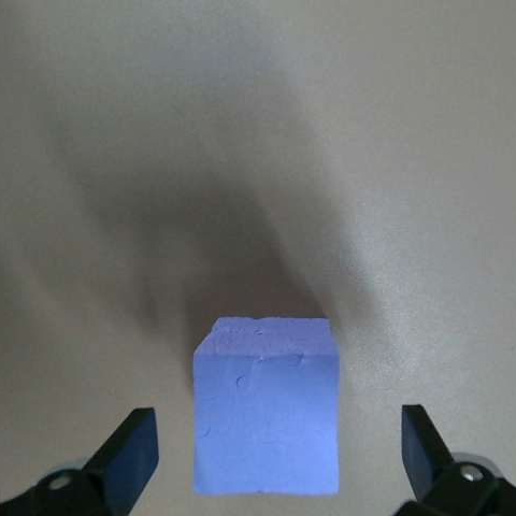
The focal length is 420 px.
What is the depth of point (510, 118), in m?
0.21
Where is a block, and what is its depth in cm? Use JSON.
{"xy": [266, 373], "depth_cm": 16.4}
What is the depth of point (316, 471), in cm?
16.7
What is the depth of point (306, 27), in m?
0.20
